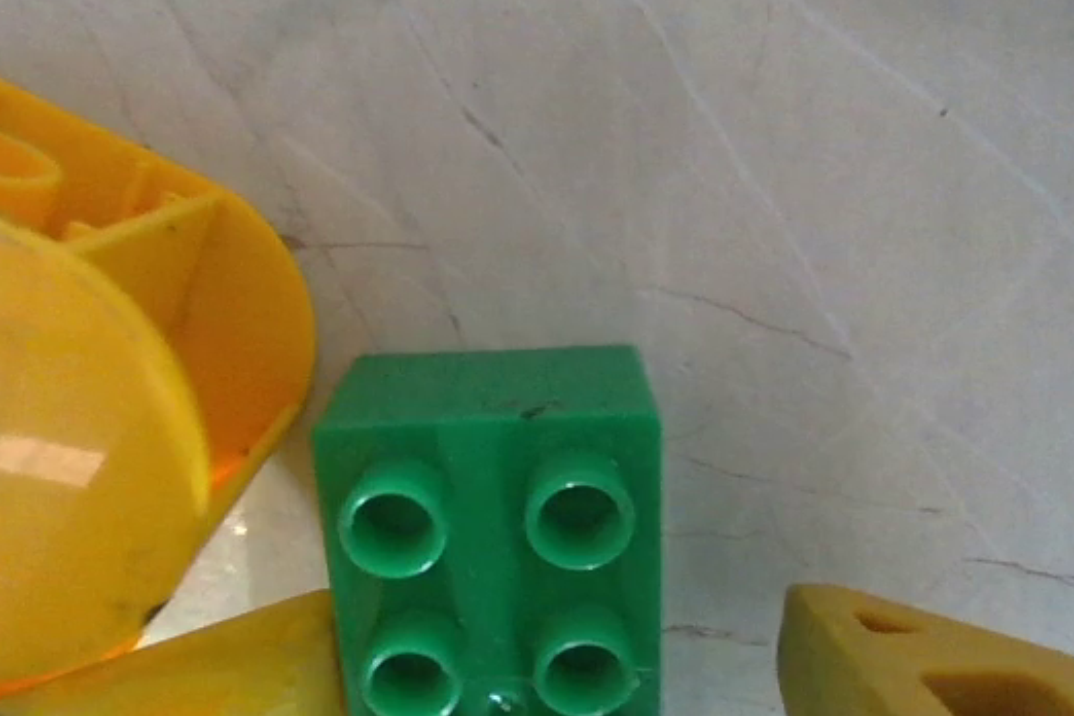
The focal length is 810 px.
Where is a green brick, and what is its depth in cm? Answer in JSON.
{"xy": [490, 480], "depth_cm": 7.3}
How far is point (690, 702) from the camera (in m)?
0.104
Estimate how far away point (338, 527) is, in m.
0.070
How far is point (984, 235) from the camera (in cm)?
8.7
